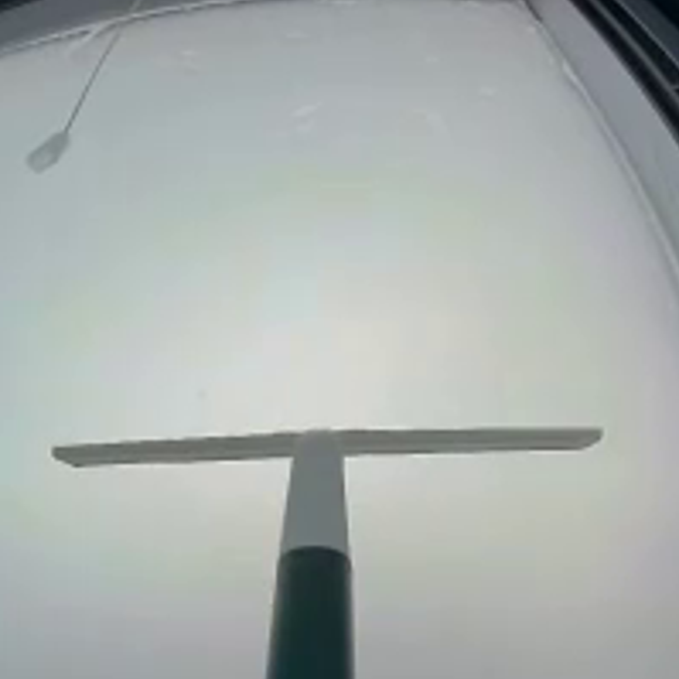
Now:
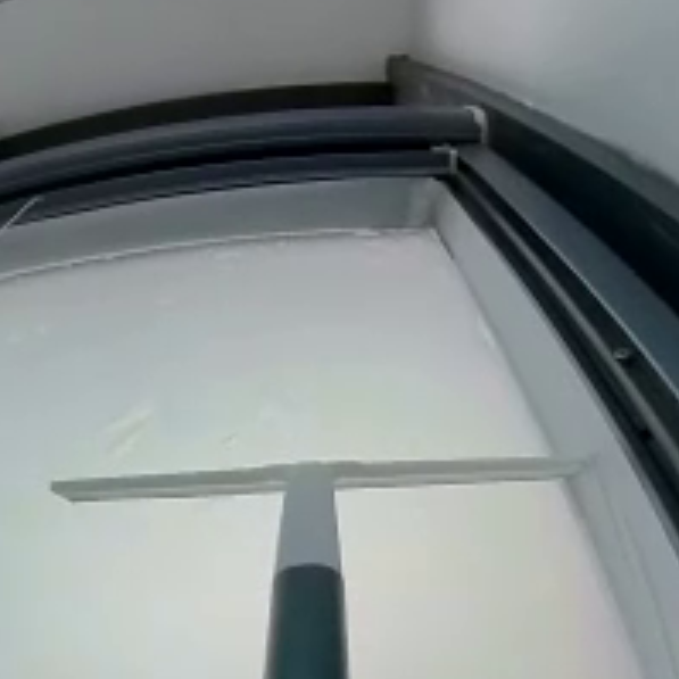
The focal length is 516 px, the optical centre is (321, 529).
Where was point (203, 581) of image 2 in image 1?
[401, 204]
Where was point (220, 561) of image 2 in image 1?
[410, 194]
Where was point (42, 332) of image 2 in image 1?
[191, 58]
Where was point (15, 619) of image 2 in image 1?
[260, 228]
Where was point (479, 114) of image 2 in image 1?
out of view
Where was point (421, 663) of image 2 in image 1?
[553, 256]
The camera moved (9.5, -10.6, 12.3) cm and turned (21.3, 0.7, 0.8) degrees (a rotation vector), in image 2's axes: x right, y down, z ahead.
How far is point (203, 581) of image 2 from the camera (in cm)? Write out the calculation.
Same point in image 1: (401, 204)
Lens distortion: too large to triangulate
Depth ≈ 22.1 cm
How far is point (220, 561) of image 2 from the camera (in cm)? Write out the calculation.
Same point in image 1: (410, 194)
Lens distortion: too large to triangulate
Depth ≈ 22.8 cm
